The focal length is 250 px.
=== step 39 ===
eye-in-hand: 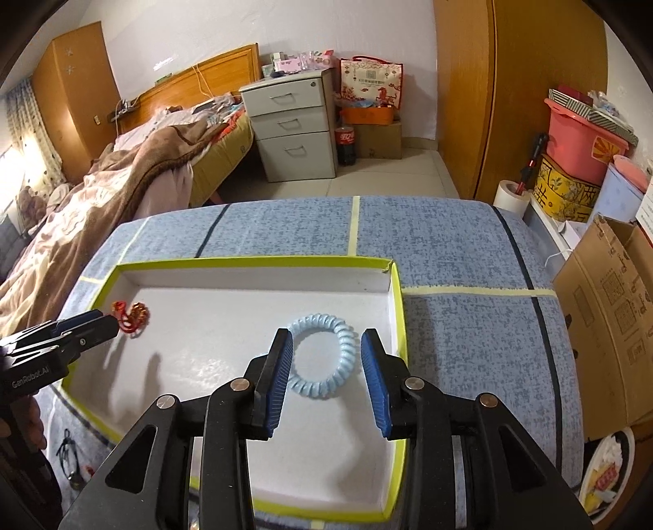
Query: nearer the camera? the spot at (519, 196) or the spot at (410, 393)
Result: spot at (410, 393)
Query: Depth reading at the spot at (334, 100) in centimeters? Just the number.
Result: 110.6
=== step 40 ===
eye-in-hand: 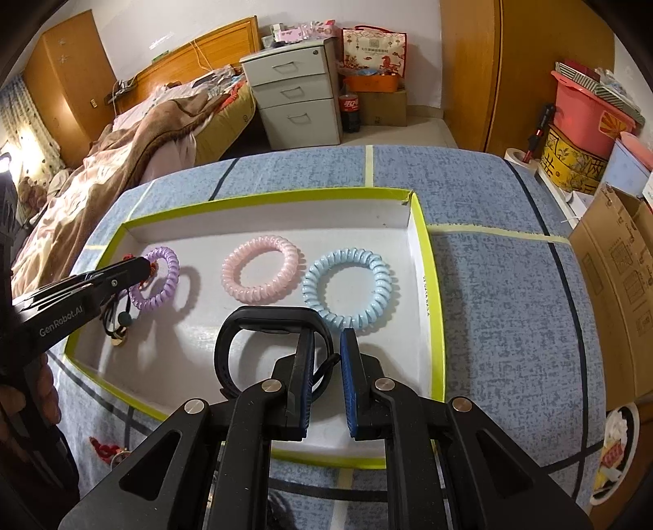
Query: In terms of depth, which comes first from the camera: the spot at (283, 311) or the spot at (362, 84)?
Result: spot at (283, 311)
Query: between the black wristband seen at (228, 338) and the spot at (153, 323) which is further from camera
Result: spot at (153, 323)
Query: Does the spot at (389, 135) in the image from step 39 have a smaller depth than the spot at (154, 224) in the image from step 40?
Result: No.
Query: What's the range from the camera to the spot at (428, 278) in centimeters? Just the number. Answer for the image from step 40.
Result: 11.8
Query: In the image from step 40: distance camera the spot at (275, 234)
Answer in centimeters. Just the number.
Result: 18.5
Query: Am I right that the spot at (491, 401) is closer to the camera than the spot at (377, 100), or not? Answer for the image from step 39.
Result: Yes.
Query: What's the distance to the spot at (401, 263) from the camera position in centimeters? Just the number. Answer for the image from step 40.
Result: 15.4
